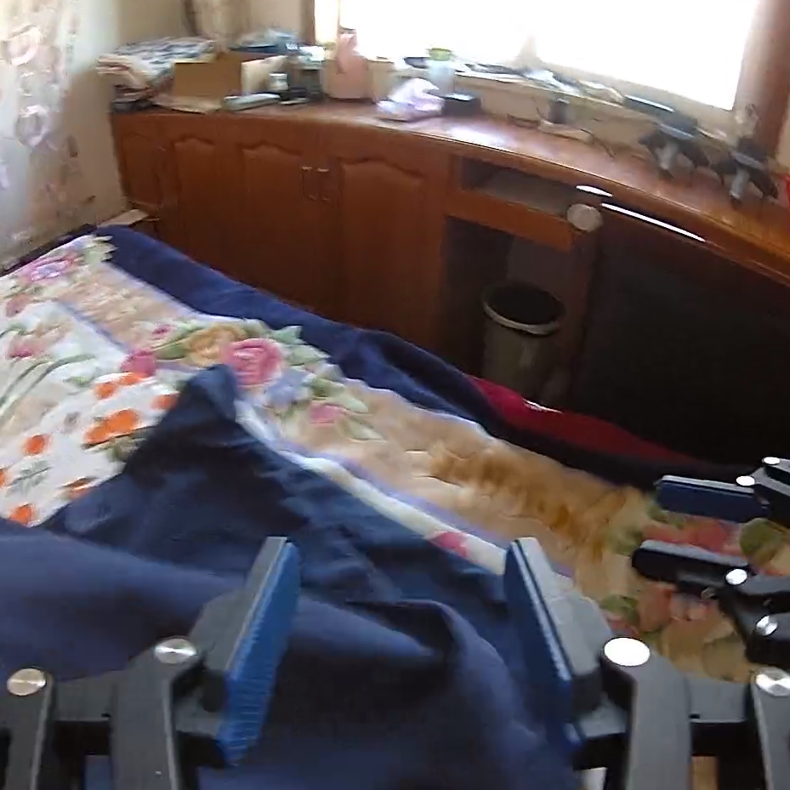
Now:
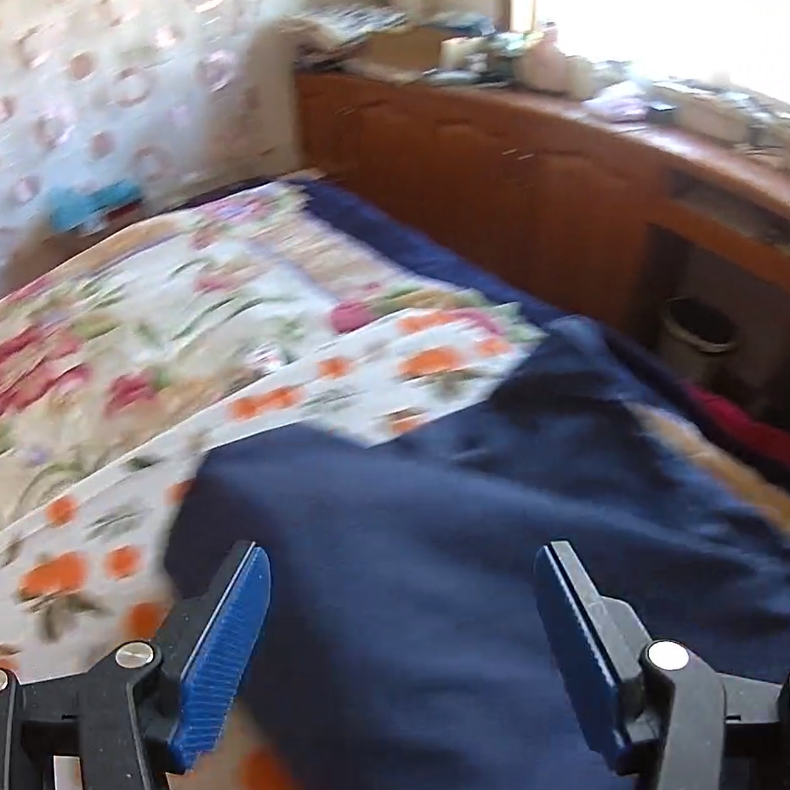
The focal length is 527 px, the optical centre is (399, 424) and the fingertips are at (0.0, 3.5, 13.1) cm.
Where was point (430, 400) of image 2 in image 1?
[106, 464]
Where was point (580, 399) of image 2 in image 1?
[207, 448]
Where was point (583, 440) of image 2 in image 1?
[197, 494]
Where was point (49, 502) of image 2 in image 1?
out of view
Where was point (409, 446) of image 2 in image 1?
[60, 519]
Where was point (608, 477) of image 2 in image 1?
[221, 529]
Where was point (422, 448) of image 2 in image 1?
[64, 520]
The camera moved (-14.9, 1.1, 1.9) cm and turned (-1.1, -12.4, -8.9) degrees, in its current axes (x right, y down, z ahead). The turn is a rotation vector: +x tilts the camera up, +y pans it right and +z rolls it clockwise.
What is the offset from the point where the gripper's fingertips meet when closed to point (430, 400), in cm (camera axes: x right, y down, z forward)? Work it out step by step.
Match in image 1: (106, 464)
Lens distortion: too large to triangulate
Depth by eye: about 33.2 cm
Right of the camera = (x - centre x) * depth / focal length = (430 - 399) * 33.2 / 527 = 2.0 cm
Down from the camera = (y - centre y) * depth / focal length = (400 - 424) * 33.2 / 527 = -1.5 cm
From the fingertips = (right, down, depth) - fingertips = (2.0, -1.5, 33.2) - (0.0, 3.5, 13.1) = (2.0, -5.0, 20.1) cm
Between the fingers? no
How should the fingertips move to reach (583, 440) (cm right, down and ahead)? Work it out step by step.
Match in image 1: (197, 494)
Lens distortion: small
Corrected for the turn = (197, 494) rotated by (1.1, 12.4, 8.9) degrees = (312, 458)
Parallax in x = 312 - 583 = -271 px
Pixels from centre = 312 - 399 = -87 px
Depth = (focal length * move right - pixels from centre * move ahead) / parallax = (527 * (-14.9) - (-87) * 1.9) / (-271) = (-7852.3 - (-165.3)) / (-271) = -7687 / (-271) = 28.4 cm
Right of the camera: about 10.3 cm
Down from the camera: about 0.9 cm
From the fingertips = (right, down, depth) - fingertips = (10.3, 0.9, 28.4) - (0.0, 3.5, 13.1) = (10.3, -2.6, 15.3) cm
Between the fingers? no
